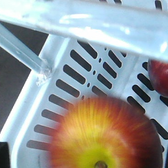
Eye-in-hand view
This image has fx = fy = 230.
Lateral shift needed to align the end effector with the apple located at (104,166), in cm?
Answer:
1.1 cm to the right, more or less.
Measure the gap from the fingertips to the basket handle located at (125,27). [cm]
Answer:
Distance is 7.0 cm.
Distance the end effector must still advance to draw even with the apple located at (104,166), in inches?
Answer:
The apple located at (104,166) is 0.7 in ahead.
